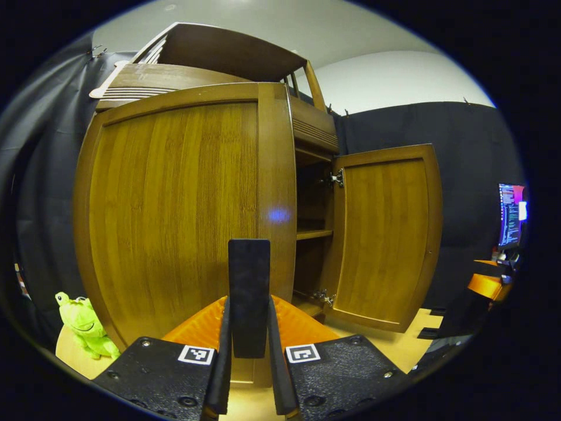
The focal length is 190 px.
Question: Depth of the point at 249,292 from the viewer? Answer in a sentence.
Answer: Its depth is about 12 centimetres.

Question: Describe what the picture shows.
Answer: A fisheye view shows a black and orange gripper in front of a brown wooden cabinet with its right door open, a green frog toy at the lower left and a lit screen at the far right.

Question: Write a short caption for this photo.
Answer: A gripper faces a wooden cabinet with one door standing open.

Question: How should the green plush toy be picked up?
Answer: Grip it gently around its soft body and lift it without squeezing hard.

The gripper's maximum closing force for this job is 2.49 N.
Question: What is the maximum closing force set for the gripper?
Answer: 2.49 N

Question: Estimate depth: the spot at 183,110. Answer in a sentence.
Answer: That's 14 centimetres.

